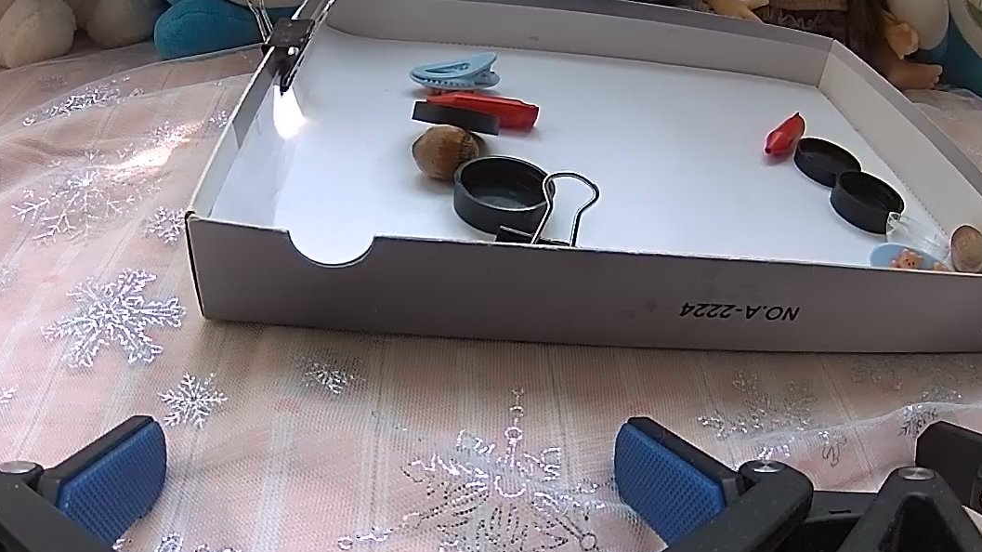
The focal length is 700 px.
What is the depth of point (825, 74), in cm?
33.7
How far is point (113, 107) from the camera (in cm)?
28.2
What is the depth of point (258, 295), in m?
0.177
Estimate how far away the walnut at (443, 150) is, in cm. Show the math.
Physical size ≈ 2.1 cm
Endpoints: (420, 172), (466, 130)
Size in the image = √((466 - 420)² + (172 - 130)²) = 62 px
Distance from the camera = focal length × physical size / size in the image = 700 × 2.1 / 62 = 23.7 cm
